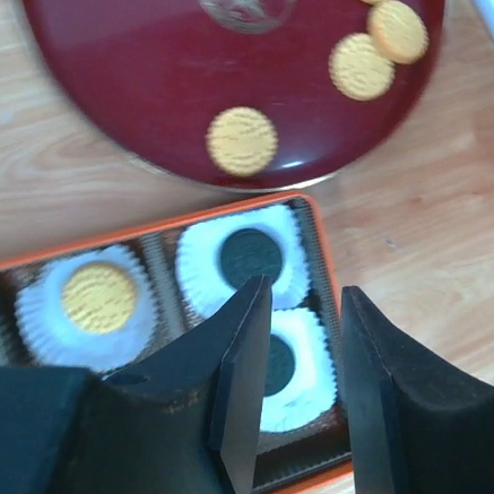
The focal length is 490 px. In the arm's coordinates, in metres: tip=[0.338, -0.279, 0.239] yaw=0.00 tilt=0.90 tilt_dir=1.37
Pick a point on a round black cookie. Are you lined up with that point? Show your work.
Round black cookie: at (252, 256)
Where the gripper would land, going straight down: (236, 253)
Error right in the picture ~ 0.012 m
Error up in the picture ~ -0.001 m
Picture right, in the arm's axes = (cos(yaw), sin(yaw)) = (cos(0.00), sin(0.00)) = (1.000, 0.000)
Picture up, in the arm's axes = (-sin(yaw), cos(yaw)) = (0.000, 1.000)
Move = error right * picture right + error up * picture up = 0.012 * (1.000, 0.000) + (-0.001) * (0.000, 1.000) = (0.012, -0.001) m
Goal = tip + move = (0.338, -0.279) + (0.012, -0.001) = (0.350, -0.280) m
Length of the move = sqrt(0.012**2 + (-0.001)**2) = 0.012 m
Lined up (within 0.02 m)? 0.012 < 0.02, so yes
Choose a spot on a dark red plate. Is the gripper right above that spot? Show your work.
Dark red plate: at (155, 61)
Where the gripper would land, going straight down: (236, 253)
Error right in the picture ~ -0.059 m
Error up in the picture ~ 0.133 m
Picture right, in the arm's axes = (cos(yaw), sin(yaw)) = (cos(0.00), sin(0.00)) = (1.000, 0.000)
Picture up, in the arm's axes = (-sin(yaw), cos(yaw)) = (0.000, 1.000)
Move = error right * picture right + error up * picture up = -0.059 * (1.000, 0.000) + 0.133 * (0.000, 1.000) = (-0.059, 0.133) m
Goal = tip + move = (0.338, -0.279) + (-0.059, 0.133) = (0.279, -0.146) m
Length of the move = sqrt((-0.059)**2 + 0.133**2) = 0.145 m
Lined up (within 0.02 m)? 0.145 >= 0.02, so no
